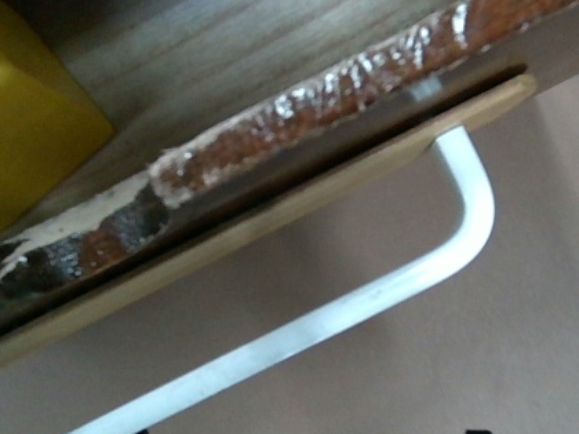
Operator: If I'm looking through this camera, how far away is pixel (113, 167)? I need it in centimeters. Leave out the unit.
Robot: 21.5
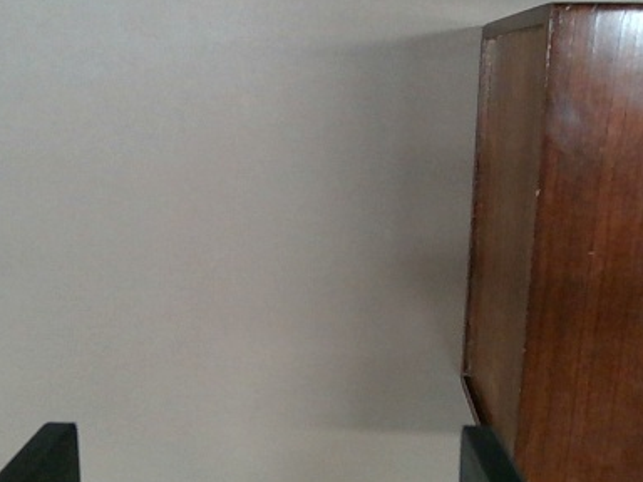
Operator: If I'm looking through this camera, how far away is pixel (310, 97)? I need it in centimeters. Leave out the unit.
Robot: 60.2
